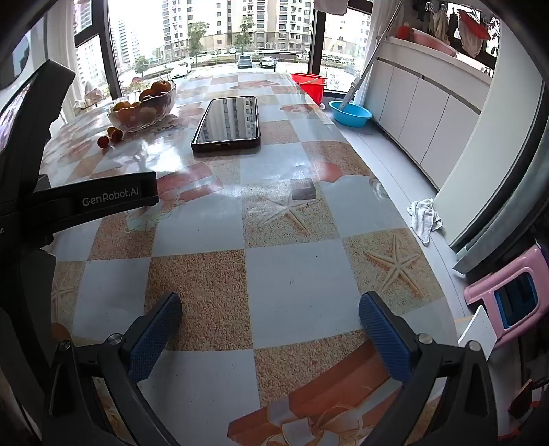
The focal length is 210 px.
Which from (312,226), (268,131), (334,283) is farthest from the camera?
(268,131)

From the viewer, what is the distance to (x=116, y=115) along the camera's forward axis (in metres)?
0.212

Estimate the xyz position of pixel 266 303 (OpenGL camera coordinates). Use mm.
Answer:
(-2, -38, -114)

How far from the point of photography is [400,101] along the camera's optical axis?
105.2 centimetres

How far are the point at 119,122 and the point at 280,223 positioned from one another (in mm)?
295

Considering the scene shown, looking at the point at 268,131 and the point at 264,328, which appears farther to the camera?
the point at 268,131

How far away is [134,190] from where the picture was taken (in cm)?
9.9

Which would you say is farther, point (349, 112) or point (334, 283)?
point (349, 112)

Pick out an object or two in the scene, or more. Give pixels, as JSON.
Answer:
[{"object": "pink stool", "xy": [507, 305]}]

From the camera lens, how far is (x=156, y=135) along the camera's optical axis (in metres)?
0.238

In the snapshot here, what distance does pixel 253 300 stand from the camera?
0.115m

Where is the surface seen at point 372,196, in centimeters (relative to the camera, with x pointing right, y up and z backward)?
(8.8, 3.3, -16.3)

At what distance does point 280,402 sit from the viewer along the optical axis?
0.079 metres

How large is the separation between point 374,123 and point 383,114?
21.7 cm

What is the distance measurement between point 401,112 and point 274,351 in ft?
5.422

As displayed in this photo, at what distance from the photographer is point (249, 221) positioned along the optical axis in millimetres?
149

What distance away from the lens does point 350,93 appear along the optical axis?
4.340 feet

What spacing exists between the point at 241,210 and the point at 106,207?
95 mm
